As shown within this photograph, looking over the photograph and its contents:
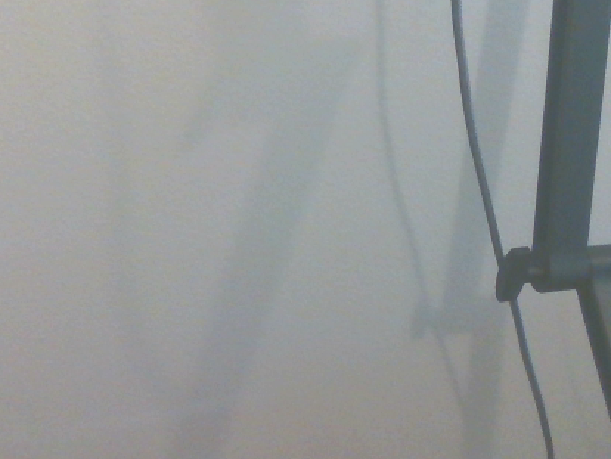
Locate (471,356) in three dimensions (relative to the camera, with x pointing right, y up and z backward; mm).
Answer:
(145, -111, -786)

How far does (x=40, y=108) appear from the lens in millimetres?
589

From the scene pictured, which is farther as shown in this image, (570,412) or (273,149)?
(570,412)

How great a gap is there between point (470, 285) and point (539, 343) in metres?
0.10

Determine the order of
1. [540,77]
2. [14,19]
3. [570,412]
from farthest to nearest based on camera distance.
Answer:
1. [570,412]
2. [540,77]
3. [14,19]

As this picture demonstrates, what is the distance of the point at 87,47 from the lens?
0.58 meters

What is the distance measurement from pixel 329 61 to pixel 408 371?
0.29 meters

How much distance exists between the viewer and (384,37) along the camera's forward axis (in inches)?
24.54

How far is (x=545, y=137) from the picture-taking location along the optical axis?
0.53m

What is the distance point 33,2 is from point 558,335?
0.52m

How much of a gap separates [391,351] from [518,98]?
23.8cm

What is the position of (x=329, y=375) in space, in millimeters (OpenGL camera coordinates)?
(21, -124, -758)

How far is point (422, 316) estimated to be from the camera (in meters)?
0.75

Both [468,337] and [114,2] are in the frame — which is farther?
[468,337]

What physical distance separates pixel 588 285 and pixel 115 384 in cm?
37.0

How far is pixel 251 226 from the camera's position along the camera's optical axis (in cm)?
67.0

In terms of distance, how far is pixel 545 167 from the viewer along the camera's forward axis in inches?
21.05

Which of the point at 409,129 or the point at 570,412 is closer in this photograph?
the point at 409,129

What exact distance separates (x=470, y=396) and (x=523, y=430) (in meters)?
0.08

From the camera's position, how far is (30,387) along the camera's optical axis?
27.20 inches

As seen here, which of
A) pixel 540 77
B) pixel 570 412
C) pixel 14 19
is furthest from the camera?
pixel 570 412

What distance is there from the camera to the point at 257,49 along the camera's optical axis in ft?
1.99

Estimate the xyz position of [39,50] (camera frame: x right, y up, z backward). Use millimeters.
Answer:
(-170, 115, -572)
